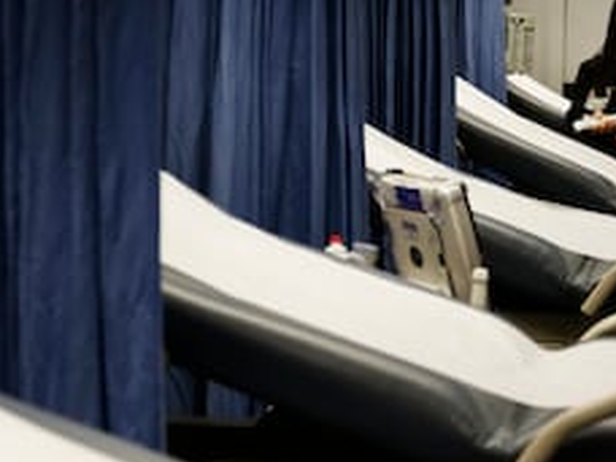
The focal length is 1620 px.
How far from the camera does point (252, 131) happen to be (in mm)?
4107

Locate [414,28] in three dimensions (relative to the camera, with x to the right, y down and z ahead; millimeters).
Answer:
(398, -764, 6258)

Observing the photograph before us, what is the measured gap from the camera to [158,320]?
2657 mm

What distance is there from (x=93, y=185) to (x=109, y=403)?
0.37 meters

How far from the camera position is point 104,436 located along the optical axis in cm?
236

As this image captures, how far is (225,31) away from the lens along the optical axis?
405cm

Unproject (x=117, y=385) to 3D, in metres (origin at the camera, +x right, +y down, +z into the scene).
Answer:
(-0.31, 0.25, 2.65)

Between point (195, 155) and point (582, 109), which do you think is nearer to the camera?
point (195, 155)

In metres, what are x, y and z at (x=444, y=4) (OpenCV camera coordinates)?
(0.51, -0.86, 6.27)

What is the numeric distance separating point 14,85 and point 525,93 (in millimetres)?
5816

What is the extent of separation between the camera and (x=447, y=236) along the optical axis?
3.90 metres

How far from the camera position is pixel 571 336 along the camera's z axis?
4.50 m

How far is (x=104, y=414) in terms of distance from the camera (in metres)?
2.67

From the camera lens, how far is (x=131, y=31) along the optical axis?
2.54 m

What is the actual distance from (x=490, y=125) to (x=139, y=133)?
413cm

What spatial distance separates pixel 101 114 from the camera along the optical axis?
2570mm

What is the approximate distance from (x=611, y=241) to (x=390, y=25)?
67.8 inches

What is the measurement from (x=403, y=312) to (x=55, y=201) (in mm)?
1042

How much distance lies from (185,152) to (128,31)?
5.17 ft
